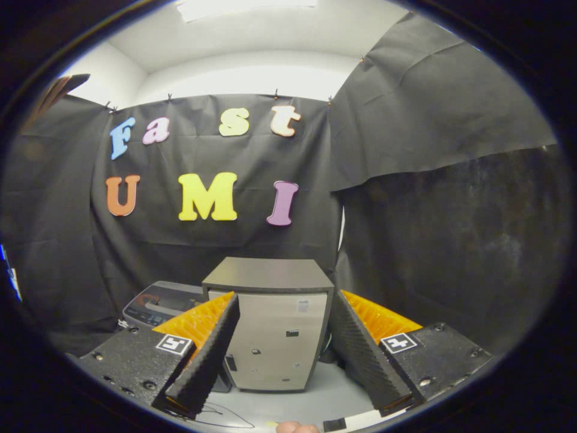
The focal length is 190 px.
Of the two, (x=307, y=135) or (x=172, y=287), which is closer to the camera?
(x=172, y=287)

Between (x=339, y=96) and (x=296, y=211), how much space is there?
2.787 ft

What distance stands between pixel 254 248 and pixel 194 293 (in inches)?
18.73

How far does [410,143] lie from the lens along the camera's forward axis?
0.434m

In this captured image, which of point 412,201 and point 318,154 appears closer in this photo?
point 412,201

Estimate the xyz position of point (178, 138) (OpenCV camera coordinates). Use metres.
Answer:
(-0.697, -0.576, 0.989)

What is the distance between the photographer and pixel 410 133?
0.423 m

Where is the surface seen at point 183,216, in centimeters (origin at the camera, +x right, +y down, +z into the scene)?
(-63.7, -0.4, 104.9)

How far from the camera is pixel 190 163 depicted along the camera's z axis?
1.024m

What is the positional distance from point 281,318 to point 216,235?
732 millimetres

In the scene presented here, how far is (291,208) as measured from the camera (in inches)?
45.35

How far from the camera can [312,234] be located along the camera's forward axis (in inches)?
45.47

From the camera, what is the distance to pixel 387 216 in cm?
70.8

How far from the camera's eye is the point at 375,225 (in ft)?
2.610

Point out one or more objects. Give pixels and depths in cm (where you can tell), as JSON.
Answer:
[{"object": "washing machine", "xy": [271, 325], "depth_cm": 54.4}, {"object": "pale table", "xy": [319, 403]}, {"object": "black cloth wall", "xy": [439, 241], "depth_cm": 43.4}]

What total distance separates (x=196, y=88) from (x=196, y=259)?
1.353m

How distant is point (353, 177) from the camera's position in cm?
83.3

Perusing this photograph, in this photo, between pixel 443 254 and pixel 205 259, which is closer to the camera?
pixel 443 254
